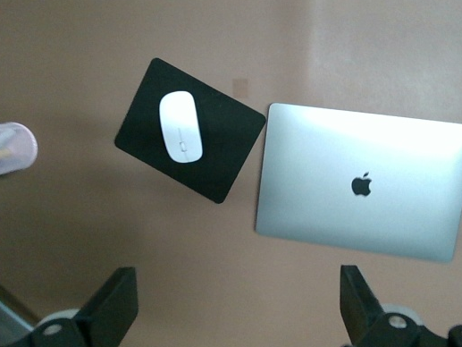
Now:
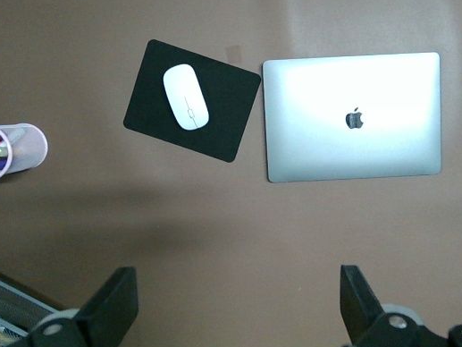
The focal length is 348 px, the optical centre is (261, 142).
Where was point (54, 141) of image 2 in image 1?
[44, 147]
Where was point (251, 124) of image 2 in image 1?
[246, 169]
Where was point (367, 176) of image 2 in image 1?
[365, 249]
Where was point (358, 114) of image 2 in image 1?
[367, 181]
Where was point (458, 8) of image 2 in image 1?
out of view
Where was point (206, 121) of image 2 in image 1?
[199, 156]
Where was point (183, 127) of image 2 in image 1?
[173, 158]
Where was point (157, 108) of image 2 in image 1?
[151, 132]
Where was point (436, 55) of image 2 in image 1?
out of view
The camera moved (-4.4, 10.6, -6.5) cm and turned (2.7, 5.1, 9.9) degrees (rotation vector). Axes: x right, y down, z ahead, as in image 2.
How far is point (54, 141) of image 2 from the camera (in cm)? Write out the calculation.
In image 1: (44, 147)
Lens distortion: small
Without the rotation = (44, 147) rotated by (-2.7, -5.1, -9.9) degrees = (3, 207)
Disparity in y = 207 - 141 = 66 px
Pixels from centre = 207 - 142 = 65 px
Depth = (focal length * move down - pixels from centre * move ahead) / disparity = (348 * 10.6 - 65 * (-6.5)) / 66 = (3688.8 - (-422.5)) / 66 = 4111.3 / 66 = 62.3 cm
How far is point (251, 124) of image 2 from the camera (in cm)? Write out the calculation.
In image 1: (246, 169)
Lens distortion: small
Without the rotation = (246, 169) rotated by (-2.7, -5.1, -9.9) degrees = (221, 191)
Disparity in y = 191 - 124 = 67 px
Pixels from centre = 191 - 142 = 49 px
Depth = (focal length * move down - pixels from centre * move ahead) / disparity = (348 * 10.6 - 49 * (-6.5)) / 67 = (3688.8 - (-318.5)) / 67 = 4007.3 / 67 = 59.8 cm
